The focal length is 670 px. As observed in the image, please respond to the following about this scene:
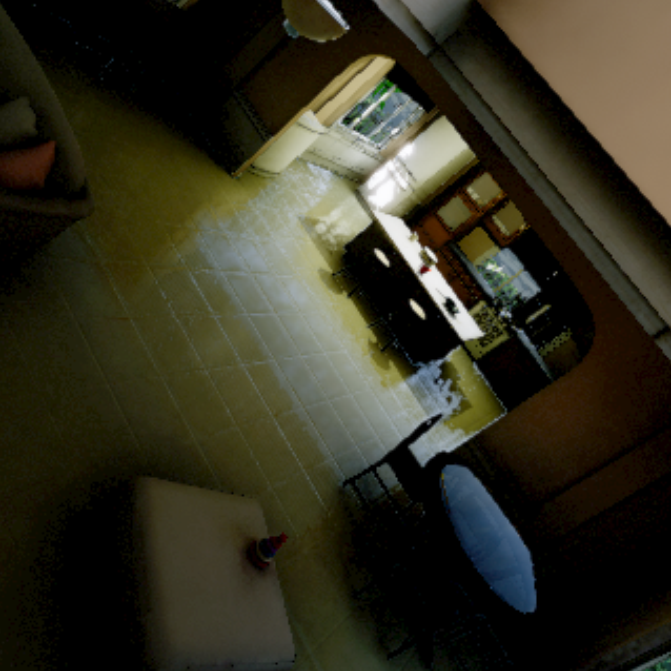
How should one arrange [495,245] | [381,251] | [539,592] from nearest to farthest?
[539,592]
[381,251]
[495,245]

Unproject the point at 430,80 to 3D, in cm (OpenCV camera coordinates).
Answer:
(100, -271, 680)

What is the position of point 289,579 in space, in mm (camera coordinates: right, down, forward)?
(-290, 1547, 4602)

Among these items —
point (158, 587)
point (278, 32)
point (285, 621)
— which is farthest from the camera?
point (278, 32)

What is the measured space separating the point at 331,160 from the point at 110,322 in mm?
7303

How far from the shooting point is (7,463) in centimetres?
349

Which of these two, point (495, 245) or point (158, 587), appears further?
point (495, 245)

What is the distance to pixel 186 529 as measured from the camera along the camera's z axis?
360 cm

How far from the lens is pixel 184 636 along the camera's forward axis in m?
3.22

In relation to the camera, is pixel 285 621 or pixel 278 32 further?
pixel 278 32

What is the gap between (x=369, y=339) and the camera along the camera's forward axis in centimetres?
819

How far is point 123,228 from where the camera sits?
18.0 feet

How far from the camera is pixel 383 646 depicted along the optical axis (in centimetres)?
496

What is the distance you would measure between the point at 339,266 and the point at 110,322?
4.63m

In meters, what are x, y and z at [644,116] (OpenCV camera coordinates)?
(0.76, -0.54, 1.57)

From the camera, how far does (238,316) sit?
610cm

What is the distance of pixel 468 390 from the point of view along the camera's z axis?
10.0 m

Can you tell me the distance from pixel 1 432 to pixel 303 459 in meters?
2.51

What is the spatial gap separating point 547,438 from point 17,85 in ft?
17.3

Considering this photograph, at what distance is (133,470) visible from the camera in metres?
4.10

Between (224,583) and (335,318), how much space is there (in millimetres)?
4472

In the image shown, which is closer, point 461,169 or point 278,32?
point 278,32

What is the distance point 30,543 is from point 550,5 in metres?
3.18
